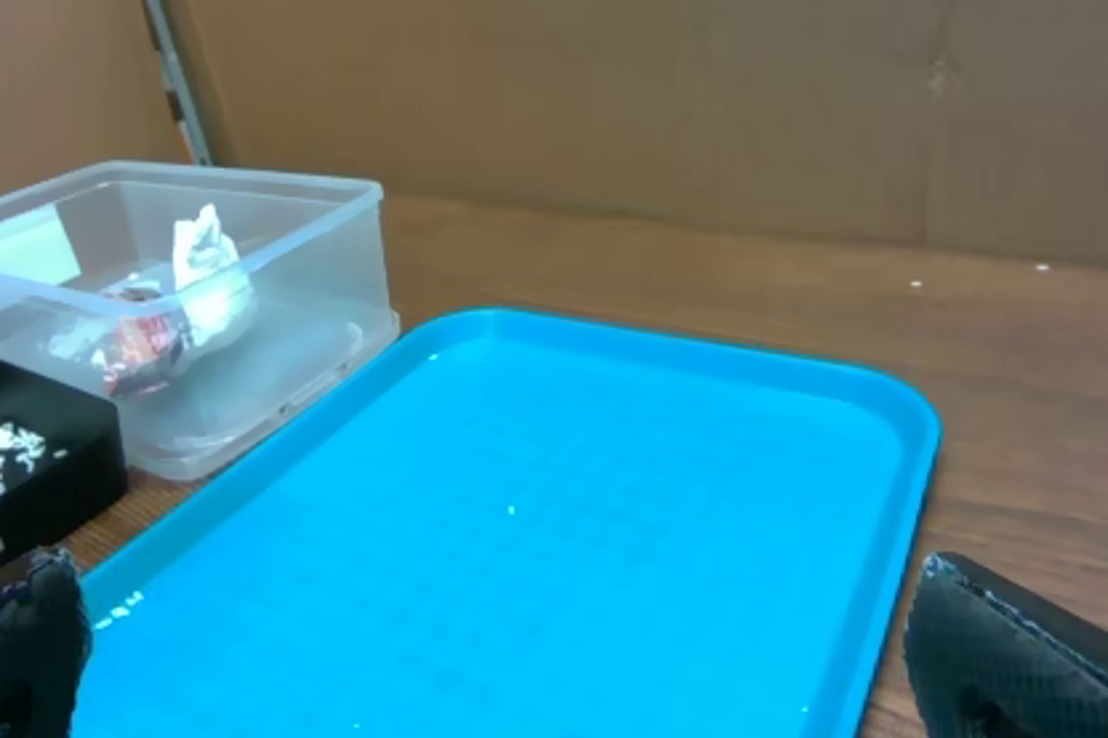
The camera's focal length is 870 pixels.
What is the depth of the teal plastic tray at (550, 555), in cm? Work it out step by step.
Actual size ≈ 32.8 cm
Opposite edges: (142, 538), (909, 538)
Apparent size = 909 - 142 = 767 px
Distance from the camera = focal length × actual size / apparent size = 870 × 32.8 / 767 = 37.2 cm
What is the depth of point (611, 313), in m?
0.57
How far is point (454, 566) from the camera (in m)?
0.37
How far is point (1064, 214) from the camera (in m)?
0.53
